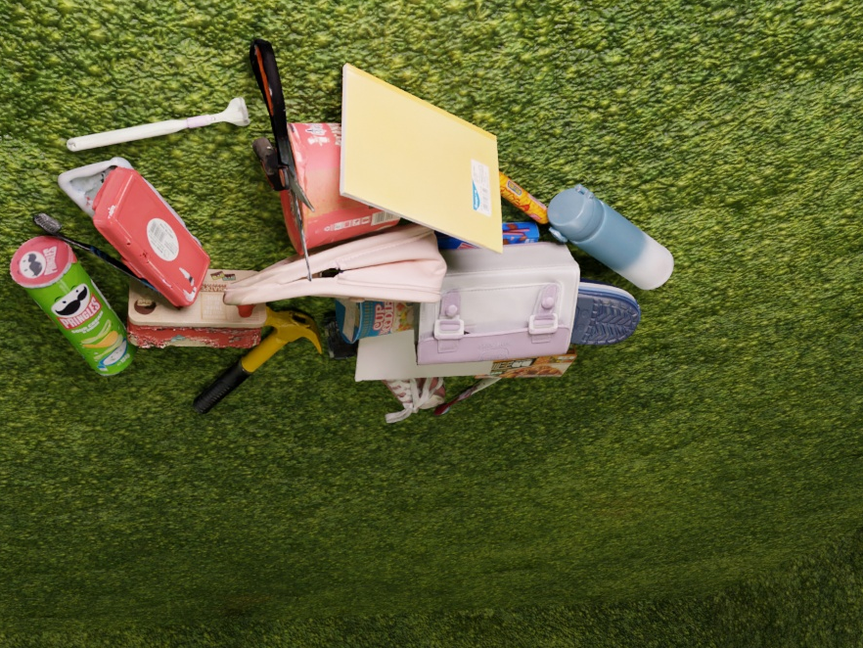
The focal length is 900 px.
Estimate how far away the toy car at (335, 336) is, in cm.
129.9
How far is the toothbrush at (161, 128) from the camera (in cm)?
90.5
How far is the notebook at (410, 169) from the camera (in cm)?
90.2
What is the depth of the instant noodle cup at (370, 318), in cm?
118.6
